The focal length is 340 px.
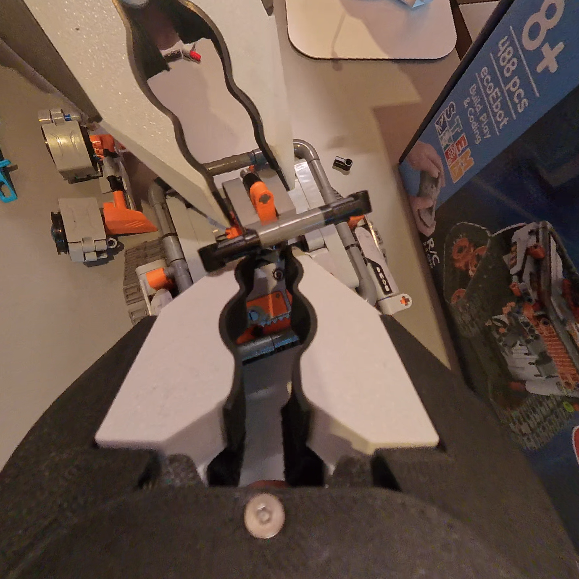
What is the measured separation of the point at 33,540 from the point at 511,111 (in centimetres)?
23.8

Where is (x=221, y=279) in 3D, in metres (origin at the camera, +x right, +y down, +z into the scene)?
(-0.022, -0.004, 0.108)

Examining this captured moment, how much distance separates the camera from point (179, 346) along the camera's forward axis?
82mm

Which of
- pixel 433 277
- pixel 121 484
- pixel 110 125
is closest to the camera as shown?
pixel 121 484

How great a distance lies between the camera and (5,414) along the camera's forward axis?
0.753ft

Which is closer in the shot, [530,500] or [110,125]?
[530,500]

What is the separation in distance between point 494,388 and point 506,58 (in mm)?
193

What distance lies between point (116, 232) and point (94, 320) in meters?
0.070

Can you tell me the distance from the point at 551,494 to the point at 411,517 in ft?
0.716

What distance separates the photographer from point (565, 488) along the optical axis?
0.194 meters

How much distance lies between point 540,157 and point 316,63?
0.239 meters

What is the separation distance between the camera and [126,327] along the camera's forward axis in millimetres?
252

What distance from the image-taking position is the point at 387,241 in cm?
29.4

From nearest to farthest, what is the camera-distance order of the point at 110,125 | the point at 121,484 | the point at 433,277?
1. the point at 121,484
2. the point at 110,125
3. the point at 433,277

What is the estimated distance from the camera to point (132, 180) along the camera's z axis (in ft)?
0.908

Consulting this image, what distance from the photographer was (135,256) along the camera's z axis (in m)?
0.215

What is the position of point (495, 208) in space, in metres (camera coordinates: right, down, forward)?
(0.118, -0.047, 0.203)

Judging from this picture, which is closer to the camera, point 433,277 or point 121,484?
point 121,484

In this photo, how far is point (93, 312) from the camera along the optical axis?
25.1cm

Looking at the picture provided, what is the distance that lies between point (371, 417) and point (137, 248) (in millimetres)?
203

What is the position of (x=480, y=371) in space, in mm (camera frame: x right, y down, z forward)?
(132, 56, 247)

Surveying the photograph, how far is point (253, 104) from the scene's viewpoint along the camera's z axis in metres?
0.130
